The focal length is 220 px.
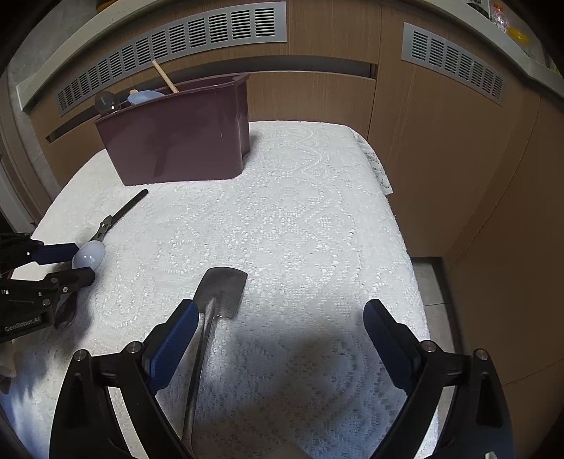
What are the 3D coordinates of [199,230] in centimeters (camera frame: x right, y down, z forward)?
(-7.0, -0.7, 17.9)

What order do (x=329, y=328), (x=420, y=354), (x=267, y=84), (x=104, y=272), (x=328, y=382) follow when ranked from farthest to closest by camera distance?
(x=267, y=84) > (x=104, y=272) > (x=329, y=328) > (x=328, y=382) > (x=420, y=354)

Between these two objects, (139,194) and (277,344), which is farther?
(139,194)

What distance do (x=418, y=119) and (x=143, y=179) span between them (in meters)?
0.47

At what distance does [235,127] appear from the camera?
0.19 m

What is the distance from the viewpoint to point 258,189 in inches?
8.35

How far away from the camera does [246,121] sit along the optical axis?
231mm

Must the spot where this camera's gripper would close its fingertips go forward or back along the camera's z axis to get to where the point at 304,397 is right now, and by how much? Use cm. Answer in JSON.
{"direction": "back", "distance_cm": 3.2}

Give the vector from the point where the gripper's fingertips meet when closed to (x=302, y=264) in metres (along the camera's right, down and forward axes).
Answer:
(0.015, -0.018, 0.026)

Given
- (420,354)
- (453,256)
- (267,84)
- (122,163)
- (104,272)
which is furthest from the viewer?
(453,256)

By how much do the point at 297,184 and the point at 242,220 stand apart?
0.07m

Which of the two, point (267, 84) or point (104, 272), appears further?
point (267, 84)

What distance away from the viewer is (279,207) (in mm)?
195

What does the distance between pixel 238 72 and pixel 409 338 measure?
16.07 inches

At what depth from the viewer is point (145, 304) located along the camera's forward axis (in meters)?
0.13

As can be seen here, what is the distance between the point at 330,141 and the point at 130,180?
0.931 ft

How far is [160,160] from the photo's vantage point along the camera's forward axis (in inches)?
8.08

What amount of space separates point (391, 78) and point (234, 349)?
428mm

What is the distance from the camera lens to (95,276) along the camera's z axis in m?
0.15

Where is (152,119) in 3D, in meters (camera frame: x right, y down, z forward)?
(-0.128, -0.119, 0.165)

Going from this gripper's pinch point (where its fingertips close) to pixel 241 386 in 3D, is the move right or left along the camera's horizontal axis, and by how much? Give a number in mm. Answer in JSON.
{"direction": "left", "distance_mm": 24}

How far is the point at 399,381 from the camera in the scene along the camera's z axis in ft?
0.20

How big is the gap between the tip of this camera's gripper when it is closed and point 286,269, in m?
0.03

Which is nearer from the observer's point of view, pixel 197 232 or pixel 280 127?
pixel 197 232

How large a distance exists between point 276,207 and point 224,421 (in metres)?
0.17

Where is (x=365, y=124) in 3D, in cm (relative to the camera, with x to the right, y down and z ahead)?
(15.4, -21.0, 33.5)

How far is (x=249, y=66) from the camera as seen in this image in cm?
27.5
